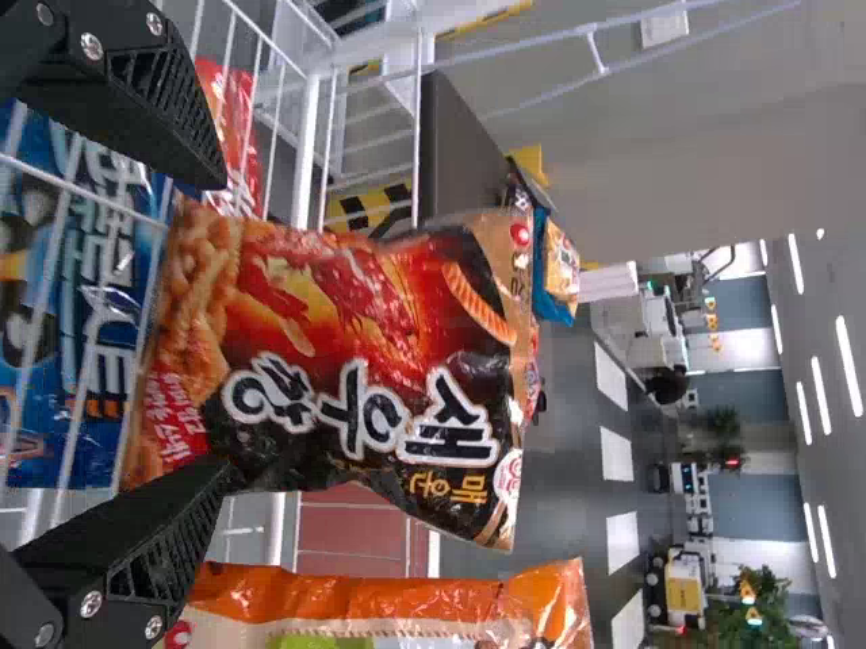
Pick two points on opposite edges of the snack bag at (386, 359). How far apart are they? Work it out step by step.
True size: about 17.5 cm
Edge pixels: (158, 322), (526, 383)
Apparent size = sqrt((526 - 158)^2 + (383 - 322)^2) = 373 px
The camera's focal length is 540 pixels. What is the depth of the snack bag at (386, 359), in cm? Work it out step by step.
Depth = focal length * true size / apparent size = 540 * 17.5 / 373 = 25.3 cm
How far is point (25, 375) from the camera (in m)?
0.290
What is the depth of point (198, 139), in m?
0.143
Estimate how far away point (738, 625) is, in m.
6.235
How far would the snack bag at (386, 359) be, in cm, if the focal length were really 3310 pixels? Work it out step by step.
Depth = focal length * true size / apparent size = 3310 * 17.5 / 373 = 155.3 cm
